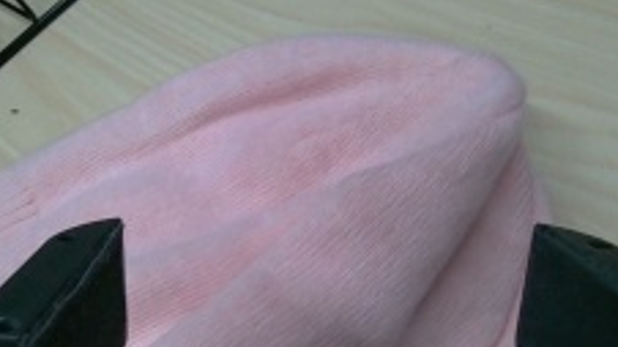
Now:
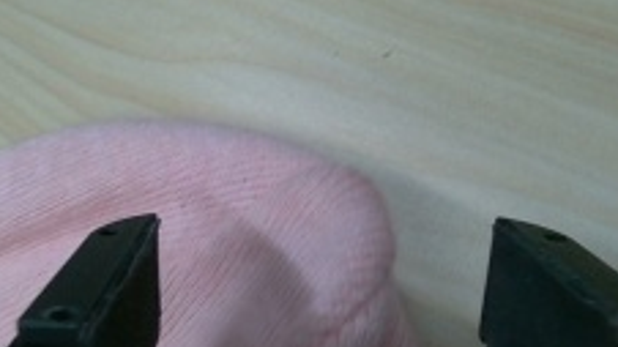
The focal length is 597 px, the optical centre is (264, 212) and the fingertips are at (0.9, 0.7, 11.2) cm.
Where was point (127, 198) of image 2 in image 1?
[342, 75]
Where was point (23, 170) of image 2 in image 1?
[271, 56]
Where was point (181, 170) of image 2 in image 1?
[382, 58]
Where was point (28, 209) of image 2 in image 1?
[276, 77]
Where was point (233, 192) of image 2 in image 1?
[415, 71]
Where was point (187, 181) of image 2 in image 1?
[385, 64]
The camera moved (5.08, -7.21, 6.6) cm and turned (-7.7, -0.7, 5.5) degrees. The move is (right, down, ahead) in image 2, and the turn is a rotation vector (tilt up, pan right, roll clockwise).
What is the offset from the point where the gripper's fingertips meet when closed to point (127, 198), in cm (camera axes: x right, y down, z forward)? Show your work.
Same point in image 1: (342, 75)
Lens distortion: small
Corrected for the turn = (342, 75) rotated by (7.7, 0.7, -5.5) degrees = (335, -21)
Parallax in y = -21 − 198 = -219 px
Pixels from centre = -21 − 212 = -233 px
Depth = (focal length × move down − pixels from centre × move ahead) ÷ parallax = (597 × (-7.21) − (-233) × 6.6) ÷ (-219) = (-4304.37 − (-1537.8)) ÷ (-219) = -2766.57 ÷ (-219) = 12.6 cm
Right of the camera = (x − centre x) × depth ÷ focal length = (127 − 264) × 12.6 ÷ 597 = -2.9 cm
Down from the camera = (y − centre y) × depth ÷ focal length = (198 − 212) × 12.6 ÷ 597 = -0.3 cm
From the fingertips = (right, down, depth) − fingertips = (-2.9, -0.3, 12.6) − (0.9, 0.7, 11.2) = (-3.8, -1.0, 1.4) cm
Between the fingers? no
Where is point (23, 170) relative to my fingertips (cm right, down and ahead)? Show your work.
Same point in image 1: (271, 56)
Lens distortion: small
Corrected for the turn = (271, 56) rotated by (7.7, 0.7, -5.5) degrees = (259, -34)
Parallax in x = 259 − 23 = 236 px
Pixels from centre = 259 − 264 = -5 px
Depth = (focal length × move right − pixels from centre × move ahead) ÷ parallax = (597 × 5.08 − (-5) × 6.6) ÷ 236 = (3032.76 − (-33)) ÷ 236 = 3065.76 ÷ 236 = 13.0 cm
Right of the camera = (x − centre x) × depth ÷ focal length = (23 − 264) × 13.0 ÷ 597 = -5.2 cm
Down from the camera = (y − centre y) × depth ÷ focal length = (170 − 212) × 13.0 ÷ 597 = -0.9 cm
From the fingertips = (right, down, depth) − fingertips = (-5.2, -0.9, 13.0) − (0.9, 0.7, 11.2) = (-6.1, -1.6, 1.8) cm
Between the fingers? no
